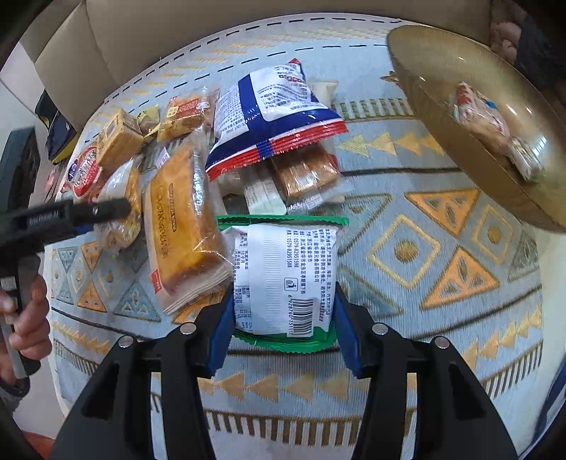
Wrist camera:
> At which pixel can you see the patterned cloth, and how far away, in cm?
(442, 247), 13.6cm
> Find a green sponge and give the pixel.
I don't see any green sponge in this image.
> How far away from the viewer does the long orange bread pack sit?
~13.6cm
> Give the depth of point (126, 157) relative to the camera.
~19.0cm
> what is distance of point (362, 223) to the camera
~15.6cm
